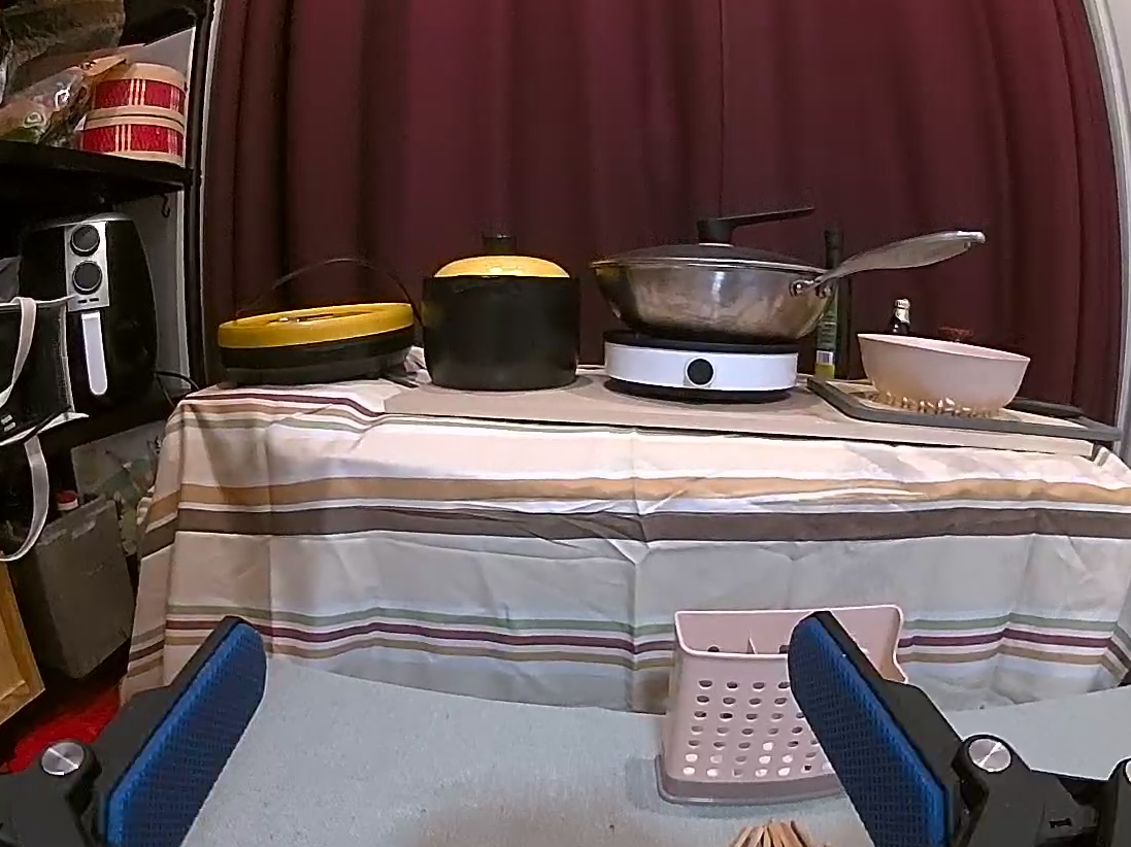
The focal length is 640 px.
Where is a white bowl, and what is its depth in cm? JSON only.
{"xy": [940, 372], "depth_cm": 60.3}
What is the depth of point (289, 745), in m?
0.49
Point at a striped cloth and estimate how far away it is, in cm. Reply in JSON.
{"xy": [631, 542], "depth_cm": 62.4}
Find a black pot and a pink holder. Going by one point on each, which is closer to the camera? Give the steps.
Black pot: pixel (502, 326), depth ≈ 79.0 cm
Pink holder: pixel (744, 727), depth ≈ 41.5 cm
Comparison: 41.5 < 79.0
Closer to the camera: pink holder
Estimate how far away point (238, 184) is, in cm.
108.4
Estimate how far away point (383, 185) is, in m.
1.12
